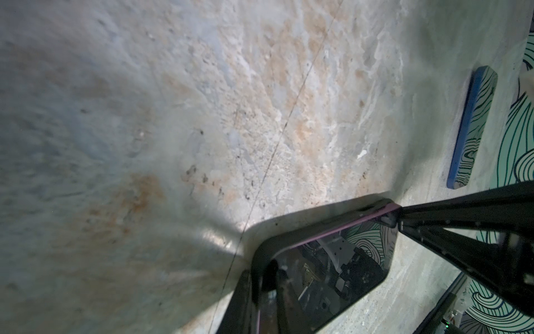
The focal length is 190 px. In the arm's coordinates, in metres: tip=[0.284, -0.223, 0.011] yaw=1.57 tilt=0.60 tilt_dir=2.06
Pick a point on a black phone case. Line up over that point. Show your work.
Black phone case: at (261, 251)
Where the gripper would land: (261, 280)
Gap right in the picture ≈ 0.003 m
Gap up in the picture ≈ 0.012 m
Picture right, in the arm's axes = (cos(yaw), sin(yaw)) = (cos(1.57), sin(1.57)) = (0.001, 1.000)
Picture up, in the arm's axes = (-sin(yaw), cos(yaw)) = (-1.000, 0.001)
Move = gap right × picture right + gap up × picture up = 0.003 × (0.001, 1.000) + 0.012 × (-1.000, 0.001) = (-0.012, 0.003) m
New position = tip + move = (0.284, -0.223) + (-0.012, 0.003) = (0.272, -0.220) m
Length of the move = √((-0.012)² + 0.003²) = 0.012 m
Lined up before moving (within 0.02 m)? 0.012 < 0.02, so yes
